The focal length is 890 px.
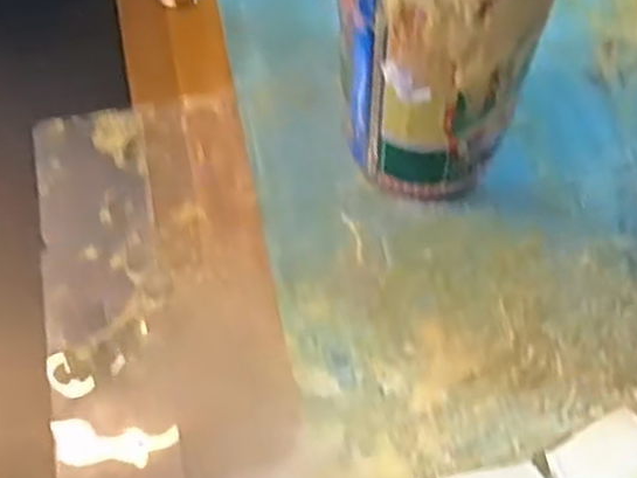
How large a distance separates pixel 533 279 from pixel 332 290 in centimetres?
7.4

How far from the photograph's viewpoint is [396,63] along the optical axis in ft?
0.865

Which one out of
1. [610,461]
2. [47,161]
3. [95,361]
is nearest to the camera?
[610,461]

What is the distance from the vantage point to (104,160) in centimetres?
35.3

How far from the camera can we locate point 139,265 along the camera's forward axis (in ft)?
1.095

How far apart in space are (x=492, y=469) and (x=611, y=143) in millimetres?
139

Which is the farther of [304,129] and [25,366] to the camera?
[304,129]

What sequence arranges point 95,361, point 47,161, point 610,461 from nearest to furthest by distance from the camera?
point 610,461 → point 95,361 → point 47,161

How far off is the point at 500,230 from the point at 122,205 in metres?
0.146

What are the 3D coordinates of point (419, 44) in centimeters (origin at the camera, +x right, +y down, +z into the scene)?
(2.9, -5.5, 25.2)

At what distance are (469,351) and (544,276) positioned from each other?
4.1 centimetres

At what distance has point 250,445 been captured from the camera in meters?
0.305

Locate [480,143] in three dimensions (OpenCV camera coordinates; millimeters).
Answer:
(57, -34, 309)

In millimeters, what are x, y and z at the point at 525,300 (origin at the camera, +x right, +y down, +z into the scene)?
(76, 23, 322)

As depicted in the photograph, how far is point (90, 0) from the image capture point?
388 mm

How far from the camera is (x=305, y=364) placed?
0.317 meters

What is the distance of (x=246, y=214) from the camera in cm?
34.3

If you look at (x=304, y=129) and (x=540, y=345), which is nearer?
(x=540, y=345)

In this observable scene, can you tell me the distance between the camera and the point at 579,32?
370mm

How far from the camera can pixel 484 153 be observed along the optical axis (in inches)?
12.41

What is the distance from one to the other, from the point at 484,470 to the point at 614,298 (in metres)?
0.081

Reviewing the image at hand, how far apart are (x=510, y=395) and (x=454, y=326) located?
3.2 centimetres
